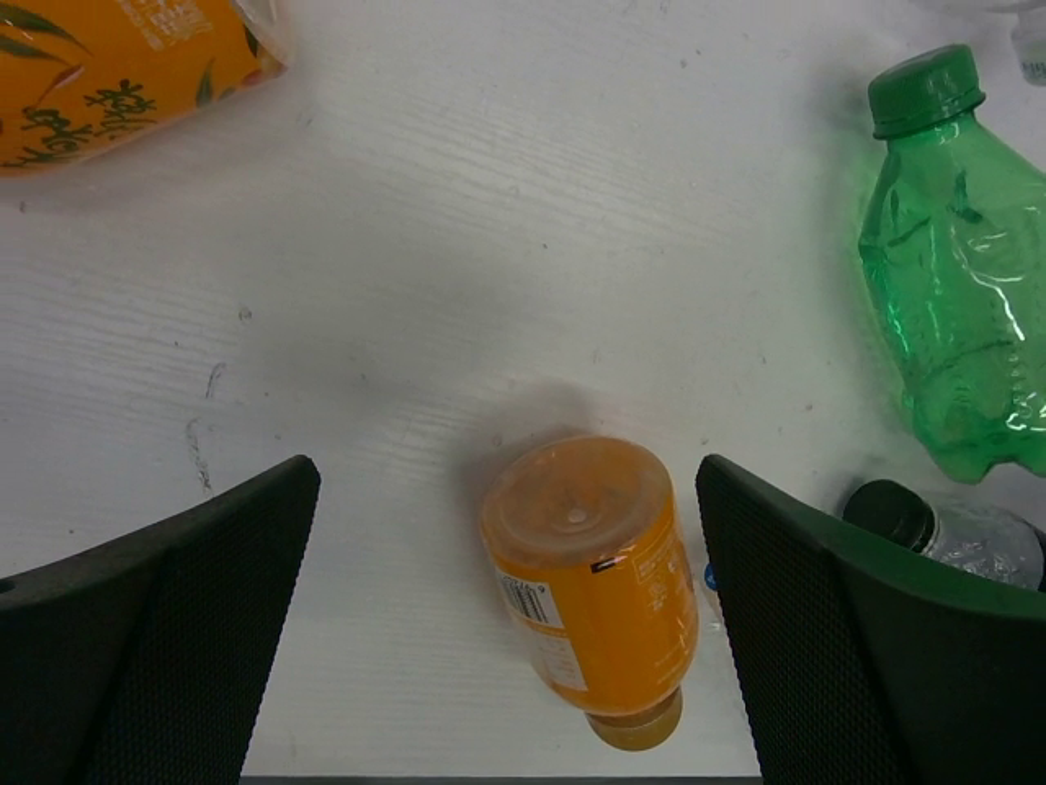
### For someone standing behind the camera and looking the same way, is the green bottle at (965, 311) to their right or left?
Right.

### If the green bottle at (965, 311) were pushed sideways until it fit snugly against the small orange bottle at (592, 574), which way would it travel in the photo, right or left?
Left.

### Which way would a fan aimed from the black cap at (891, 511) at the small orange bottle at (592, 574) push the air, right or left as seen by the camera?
Left.

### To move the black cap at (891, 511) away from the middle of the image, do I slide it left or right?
Right.

